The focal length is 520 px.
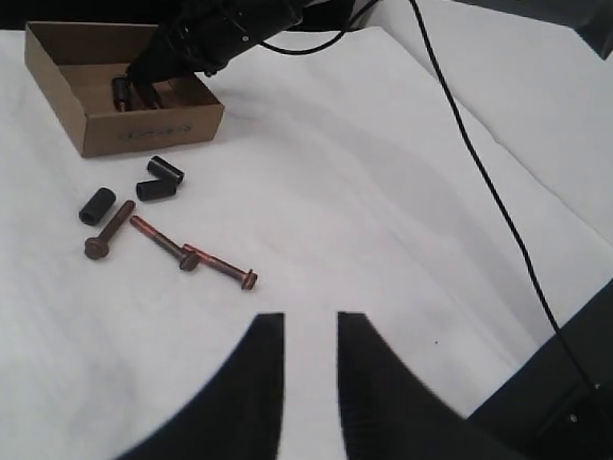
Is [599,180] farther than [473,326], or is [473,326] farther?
[599,180]

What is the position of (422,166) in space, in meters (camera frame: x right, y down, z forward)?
(0.158, -0.087, 0.716)

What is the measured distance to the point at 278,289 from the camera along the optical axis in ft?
1.55

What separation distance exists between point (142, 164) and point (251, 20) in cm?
16.8

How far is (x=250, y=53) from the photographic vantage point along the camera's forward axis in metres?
0.73

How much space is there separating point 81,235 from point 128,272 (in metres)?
0.05

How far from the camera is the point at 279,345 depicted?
0.10 meters

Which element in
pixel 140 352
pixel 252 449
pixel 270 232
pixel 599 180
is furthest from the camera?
pixel 599 180

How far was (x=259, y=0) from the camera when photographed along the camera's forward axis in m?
0.45

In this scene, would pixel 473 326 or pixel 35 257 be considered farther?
pixel 473 326

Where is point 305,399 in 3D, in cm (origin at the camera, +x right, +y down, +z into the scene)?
(-0.1, 13.2, 41.5)

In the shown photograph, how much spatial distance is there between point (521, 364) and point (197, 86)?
438mm

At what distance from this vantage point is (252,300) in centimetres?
45.3

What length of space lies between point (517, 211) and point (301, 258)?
1.224 feet

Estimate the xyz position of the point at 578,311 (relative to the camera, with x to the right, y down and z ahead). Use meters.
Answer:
(0.324, 0.097, 0.636)

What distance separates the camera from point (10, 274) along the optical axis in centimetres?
38.9

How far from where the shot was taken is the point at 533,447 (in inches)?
18.93

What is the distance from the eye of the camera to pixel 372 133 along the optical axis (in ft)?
2.37

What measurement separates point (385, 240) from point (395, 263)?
0.03m

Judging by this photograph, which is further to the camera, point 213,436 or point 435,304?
point 435,304

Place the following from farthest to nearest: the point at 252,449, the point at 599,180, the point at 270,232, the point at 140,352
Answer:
1. the point at 599,180
2. the point at 270,232
3. the point at 140,352
4. the point at 252,449

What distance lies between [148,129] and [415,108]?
47.2cm

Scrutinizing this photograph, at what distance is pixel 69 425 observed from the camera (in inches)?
13.35
